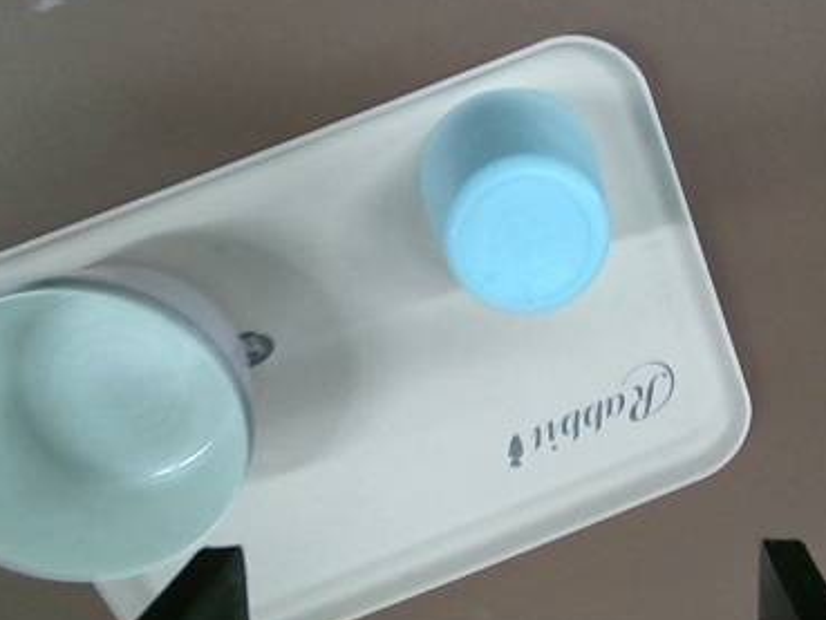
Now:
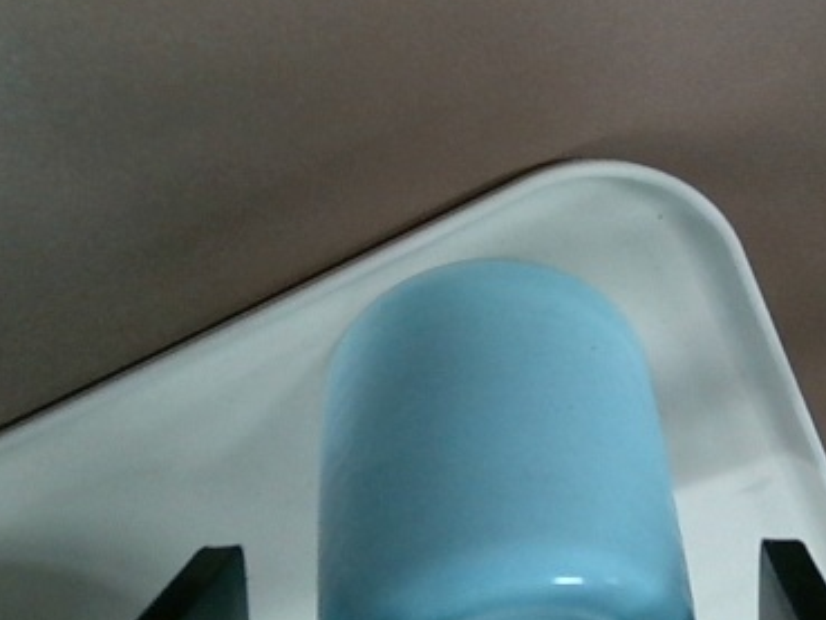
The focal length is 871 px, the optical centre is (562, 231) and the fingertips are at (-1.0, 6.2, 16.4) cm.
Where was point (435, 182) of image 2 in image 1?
[494, 40]
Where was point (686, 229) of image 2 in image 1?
[621, 79]
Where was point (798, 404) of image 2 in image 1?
[679, 193]
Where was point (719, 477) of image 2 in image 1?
[633, 237]
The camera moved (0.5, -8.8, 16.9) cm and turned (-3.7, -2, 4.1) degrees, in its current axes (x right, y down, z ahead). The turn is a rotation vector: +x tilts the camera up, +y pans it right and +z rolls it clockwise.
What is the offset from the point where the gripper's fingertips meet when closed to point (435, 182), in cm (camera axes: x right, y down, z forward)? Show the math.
In image 1: (494, 40)
Lens distortion: small
Without the rotation = (494, 40) rotated by (3.7, 2, -4.1) degrees = (508, -15)
Parallax in y = -15 - 182 = -197 px
Pixels from centre = -15 - 231 = -246 px
Depth = (focal length * move down - pixels from centre * move ahead) / parallax = (871 * (-8.8) - (-246) * 16.9) / (-197) = (-7664.8 - (-4157.4)) / (-197) = -3507.4 / (-197) = 17.8 cm
Right of the camera = (x - centre x) * depth / focal length = (435 - 562) * 17.8 / 871 = -2.6 cm
Down from the camera = (y - centre y) * depth / focal length = (182 - 231) * 17.8 / 871 = -1.0 cm
Offset = (right, down, depth) - fingertips = (-2.6, -1.0, 17.8) - (-1.0, 6.2, 16.4) = (-1.6, -7.2, 1.4) cm
Between the fingers? no
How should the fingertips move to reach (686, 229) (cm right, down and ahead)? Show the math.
In image 1: (621, 79)
Lens distortion: small
Without the rotation = (621, 79) rotated by (3.7, 2, -4.1) degrees = (639, 15)
Parallax in y = 15 - 229 = -214 px
Pixels from centre = 15 - 231 = -216 px
Depth = (focal length * move down - pixels from centre * move ahead) / parallax = (871 * (-8.8) - (-216) * 16.9) / (-214) = (-7664.8 - (-3650.4)) / (-214) = -4014.4 / (-214) = 18.8 cm
Right of the camera = (x - centre x) * depth / focal length = (686 - 562) * 18.8 / 871 = 2.7 cm
Down from the camera = (y - centre y) * depth / focal length = (229 - 231) * 18.8 / 871 = 0.0 cm
Offset = (right, down, depth) - fingertips = (2.7, 0.0, 18.8) - (-1.0, 6.2, 16.4) = (3.7, -6.2, 2.4) cm
Between the fingers? no
